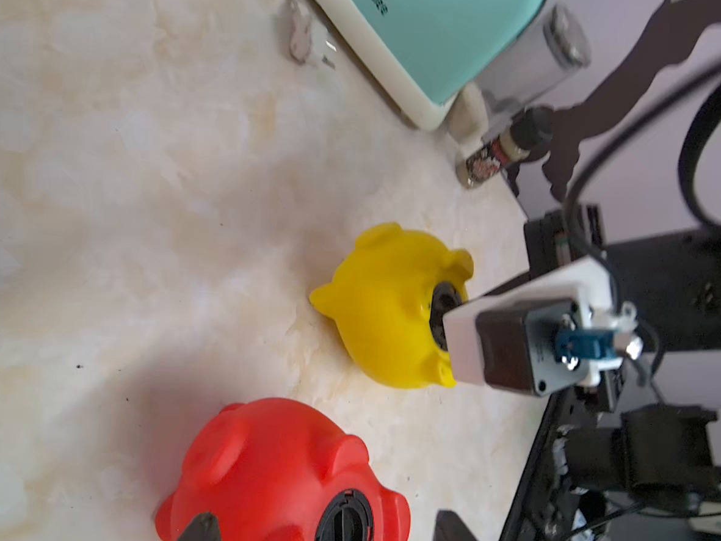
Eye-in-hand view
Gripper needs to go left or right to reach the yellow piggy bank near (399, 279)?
Looks like right.
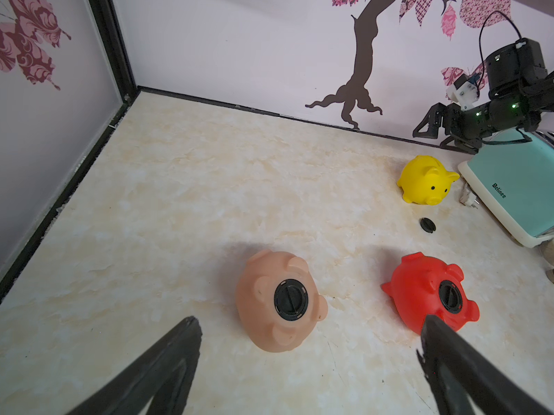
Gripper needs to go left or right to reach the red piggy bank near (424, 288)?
Looks like right.
